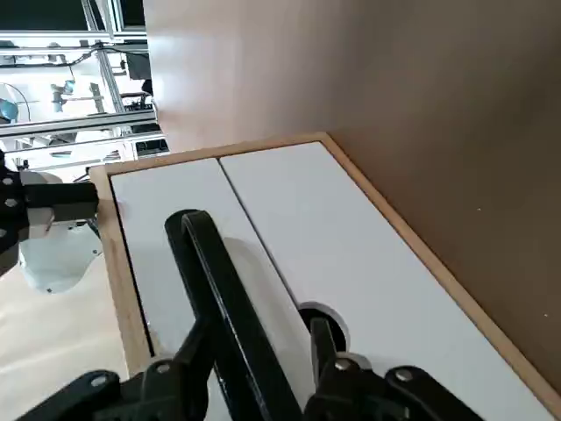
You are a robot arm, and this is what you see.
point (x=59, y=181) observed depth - 8.3 inches
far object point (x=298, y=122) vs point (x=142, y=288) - point (x=298, y=122)
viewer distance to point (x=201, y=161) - 10.7 inches
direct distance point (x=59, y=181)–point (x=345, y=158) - 8.7 inches
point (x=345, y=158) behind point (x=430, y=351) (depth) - 4.4 inches
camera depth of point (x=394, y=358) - 7.4 inches
